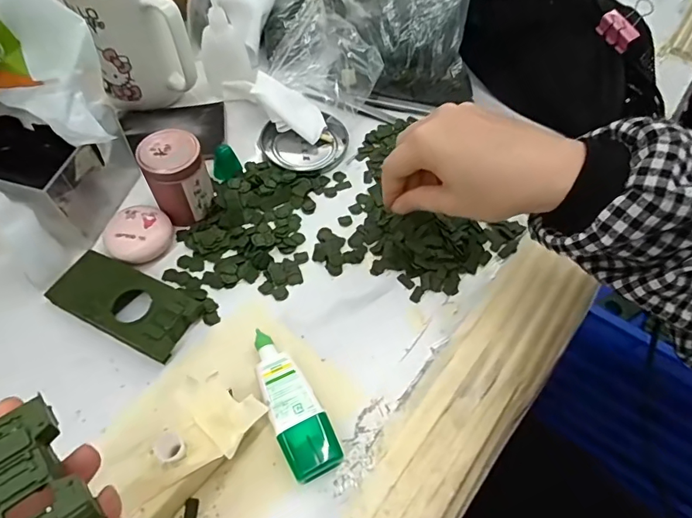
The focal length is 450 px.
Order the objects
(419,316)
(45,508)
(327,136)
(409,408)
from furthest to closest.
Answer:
(327,136)
(419,316)
(409,408)
(45,508)

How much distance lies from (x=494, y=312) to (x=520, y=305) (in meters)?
0.021

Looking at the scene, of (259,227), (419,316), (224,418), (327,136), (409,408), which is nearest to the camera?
(224,418)

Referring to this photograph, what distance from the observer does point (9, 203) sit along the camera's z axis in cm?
29.0

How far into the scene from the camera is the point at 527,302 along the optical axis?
13.28 inches

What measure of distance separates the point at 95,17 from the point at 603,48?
0.419 meters

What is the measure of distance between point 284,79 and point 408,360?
30.8 cm

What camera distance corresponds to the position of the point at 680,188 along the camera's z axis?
0.224 meters

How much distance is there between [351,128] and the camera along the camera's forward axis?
433mm

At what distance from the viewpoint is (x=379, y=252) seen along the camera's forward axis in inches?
14.19

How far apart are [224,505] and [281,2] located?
47.6 centimetres

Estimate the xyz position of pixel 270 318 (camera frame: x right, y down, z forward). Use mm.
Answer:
(-55, 44, 330)

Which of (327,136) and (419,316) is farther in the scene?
(327,136)

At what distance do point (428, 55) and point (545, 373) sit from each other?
29.6 cm

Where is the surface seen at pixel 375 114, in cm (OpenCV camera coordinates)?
(2.9, -14.2, 44.6)

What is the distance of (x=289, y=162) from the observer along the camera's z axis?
412mm

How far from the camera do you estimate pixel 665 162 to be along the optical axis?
0.738 ft

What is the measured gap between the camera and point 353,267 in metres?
0.356

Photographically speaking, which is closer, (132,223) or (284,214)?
(132,223)

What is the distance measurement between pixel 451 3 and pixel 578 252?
28.5 cm

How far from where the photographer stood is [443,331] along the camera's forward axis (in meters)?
0.329

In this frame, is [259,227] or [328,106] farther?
[328,106]

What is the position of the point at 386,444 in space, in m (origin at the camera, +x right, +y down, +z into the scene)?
(0.026, 0.117, 0.286)
